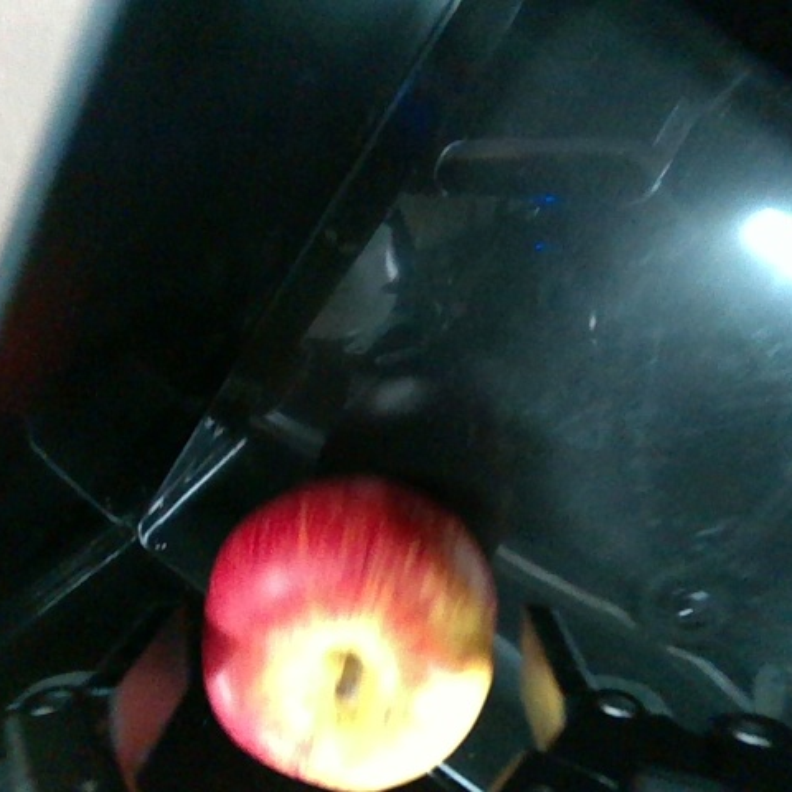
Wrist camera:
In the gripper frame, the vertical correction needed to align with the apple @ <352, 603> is 20 mm up.
